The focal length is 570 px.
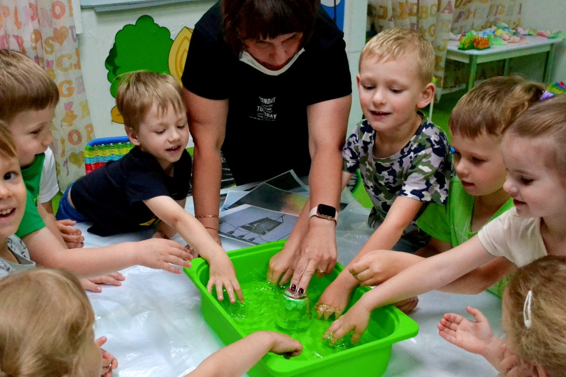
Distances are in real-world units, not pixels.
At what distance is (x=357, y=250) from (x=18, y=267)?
85 centimetres

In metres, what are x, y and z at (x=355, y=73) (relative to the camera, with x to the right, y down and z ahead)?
(0.43, -0.70, 3.49)

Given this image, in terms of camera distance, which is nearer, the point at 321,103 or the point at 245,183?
the point at 321,103

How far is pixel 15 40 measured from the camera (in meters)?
2.78

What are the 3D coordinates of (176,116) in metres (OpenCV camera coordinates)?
(-0.28, -0.19, 1.49)

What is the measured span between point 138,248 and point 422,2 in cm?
350

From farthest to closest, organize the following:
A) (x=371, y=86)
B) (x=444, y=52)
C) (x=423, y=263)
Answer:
(x=444, y=52), (x=371, y=86), (x=423, y=263)

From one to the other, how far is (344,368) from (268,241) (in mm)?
557

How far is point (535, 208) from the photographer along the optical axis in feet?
3.37

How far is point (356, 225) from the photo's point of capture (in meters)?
1.68

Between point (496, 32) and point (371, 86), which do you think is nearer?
point (371, 86)

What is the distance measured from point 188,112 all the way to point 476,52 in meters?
3.05

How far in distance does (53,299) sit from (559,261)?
72cm

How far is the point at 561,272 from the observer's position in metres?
0.82

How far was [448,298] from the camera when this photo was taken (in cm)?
132

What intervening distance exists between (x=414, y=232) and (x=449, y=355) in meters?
0.50

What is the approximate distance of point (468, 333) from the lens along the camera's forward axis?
3.46 feet

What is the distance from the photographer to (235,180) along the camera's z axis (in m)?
1.96

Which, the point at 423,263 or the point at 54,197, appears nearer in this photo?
the point at 423,263

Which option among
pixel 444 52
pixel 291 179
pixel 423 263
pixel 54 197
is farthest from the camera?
pixel 444 52

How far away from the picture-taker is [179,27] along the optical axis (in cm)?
337

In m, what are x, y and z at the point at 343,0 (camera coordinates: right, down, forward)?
(0.33, -1.05, 3.24)

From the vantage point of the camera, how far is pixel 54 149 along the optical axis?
3079 mm
